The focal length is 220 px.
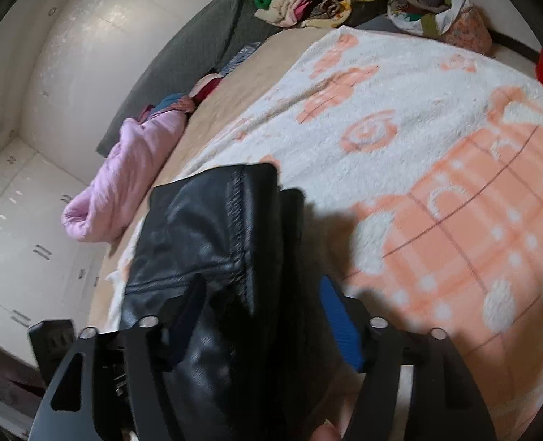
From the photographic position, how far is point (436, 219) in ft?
0.38

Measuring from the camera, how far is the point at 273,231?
5.12 inches

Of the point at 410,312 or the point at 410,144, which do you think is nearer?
the point at 410,312

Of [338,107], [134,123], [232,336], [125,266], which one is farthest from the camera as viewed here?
[134,123]

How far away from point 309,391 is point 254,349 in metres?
0.06

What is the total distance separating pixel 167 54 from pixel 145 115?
22.89 inches

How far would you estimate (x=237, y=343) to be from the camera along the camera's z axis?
3.87 inches

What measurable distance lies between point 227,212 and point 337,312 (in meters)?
0.08

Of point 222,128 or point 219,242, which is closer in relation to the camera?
point 219,242

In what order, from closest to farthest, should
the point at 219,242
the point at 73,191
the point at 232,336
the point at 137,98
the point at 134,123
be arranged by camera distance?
the point at 232,336 < the point at 219,242 < the point at 134,123 < the point at 137,98 < the point at 73,191

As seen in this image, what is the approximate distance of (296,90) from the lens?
350 mm

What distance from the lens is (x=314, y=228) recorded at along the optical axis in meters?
0.19

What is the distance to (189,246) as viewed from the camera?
138 millimetres

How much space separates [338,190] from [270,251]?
0.332ft

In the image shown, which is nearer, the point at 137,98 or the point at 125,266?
the point at 125,266

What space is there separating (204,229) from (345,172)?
5.33 inches

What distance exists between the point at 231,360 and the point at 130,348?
0.178 ft

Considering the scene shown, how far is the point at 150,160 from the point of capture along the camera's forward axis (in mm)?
965

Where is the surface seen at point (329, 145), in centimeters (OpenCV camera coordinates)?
(6.4, -8.2, 22.8)

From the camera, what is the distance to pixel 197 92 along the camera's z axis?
135.2 centimetres

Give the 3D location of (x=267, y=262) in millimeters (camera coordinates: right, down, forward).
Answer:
(-2, 23, 121)

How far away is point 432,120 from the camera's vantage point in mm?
145

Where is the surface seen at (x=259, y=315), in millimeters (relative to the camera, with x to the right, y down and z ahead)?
(-6, 49, 107)
